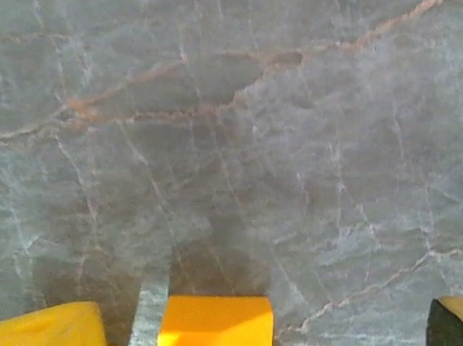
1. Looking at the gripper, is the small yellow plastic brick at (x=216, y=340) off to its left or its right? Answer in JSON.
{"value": "left"}
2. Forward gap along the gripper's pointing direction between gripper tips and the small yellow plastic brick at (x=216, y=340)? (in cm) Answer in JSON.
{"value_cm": 2.1}
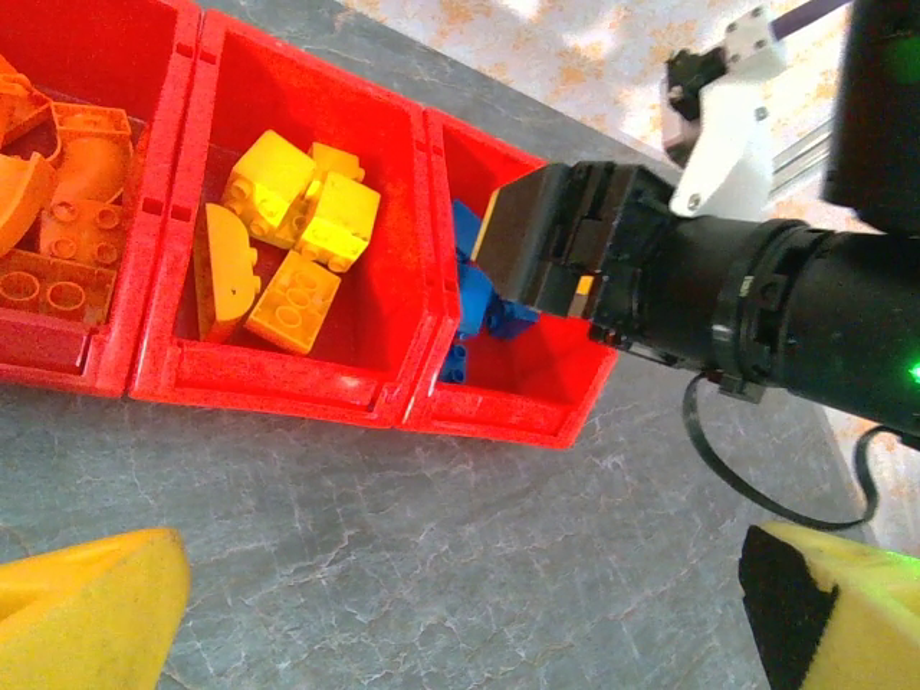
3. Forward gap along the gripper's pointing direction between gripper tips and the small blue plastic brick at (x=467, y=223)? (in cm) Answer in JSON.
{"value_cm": 29.3}
